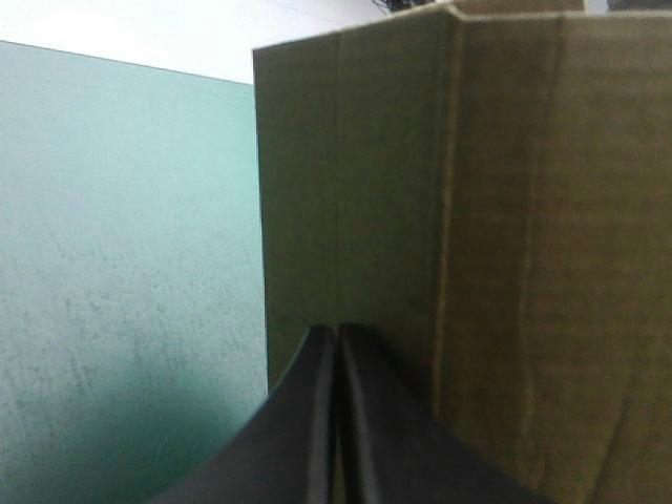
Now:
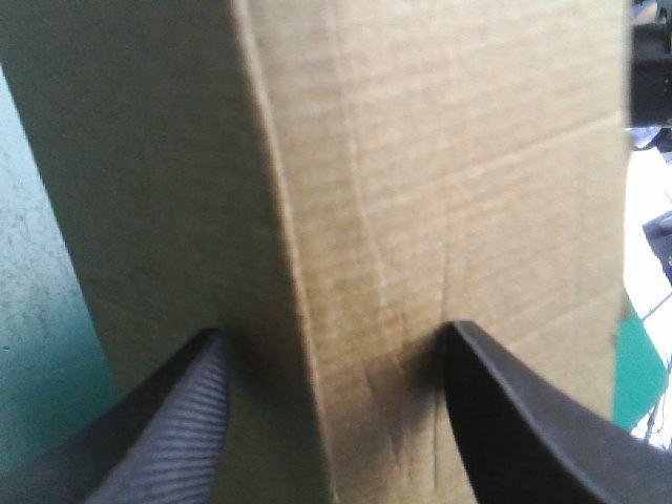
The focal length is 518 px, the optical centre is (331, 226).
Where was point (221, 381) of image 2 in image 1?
on the gripper
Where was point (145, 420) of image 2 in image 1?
on the gripper
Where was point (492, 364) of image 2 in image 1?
on the gripper
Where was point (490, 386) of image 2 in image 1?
on the gripper
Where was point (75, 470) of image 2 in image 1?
on the gripper
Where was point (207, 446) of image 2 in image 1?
on the gripper
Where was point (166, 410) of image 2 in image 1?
on the gripper
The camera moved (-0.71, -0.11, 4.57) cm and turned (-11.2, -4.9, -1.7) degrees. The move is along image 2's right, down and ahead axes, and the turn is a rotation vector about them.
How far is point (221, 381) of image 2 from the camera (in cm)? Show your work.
In image 1: it moves with the camera, so can't triangulate
Depth by eye ≈ 10.9 cm
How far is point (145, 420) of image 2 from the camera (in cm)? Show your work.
In image 1: it moves with the camera, so can't triangulate
Depth by eye ≈ 7.9 cm
